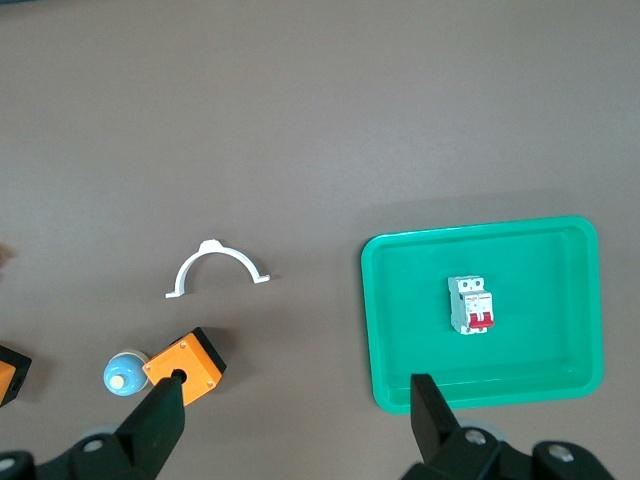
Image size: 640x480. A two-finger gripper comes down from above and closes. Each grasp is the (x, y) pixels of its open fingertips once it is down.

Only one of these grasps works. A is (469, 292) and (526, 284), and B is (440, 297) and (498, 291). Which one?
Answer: B

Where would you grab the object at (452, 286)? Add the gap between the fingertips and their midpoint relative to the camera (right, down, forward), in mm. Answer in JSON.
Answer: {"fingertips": [[445, 307], [496, 302]], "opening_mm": 70, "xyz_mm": [204, 87, 530]}

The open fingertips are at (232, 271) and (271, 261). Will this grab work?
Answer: Yes

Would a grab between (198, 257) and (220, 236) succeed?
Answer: No

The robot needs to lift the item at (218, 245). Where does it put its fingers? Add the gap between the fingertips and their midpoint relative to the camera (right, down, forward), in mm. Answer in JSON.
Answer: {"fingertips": [[208, 233], [213, 258]], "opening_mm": 38, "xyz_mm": [-162, 6, 564]}

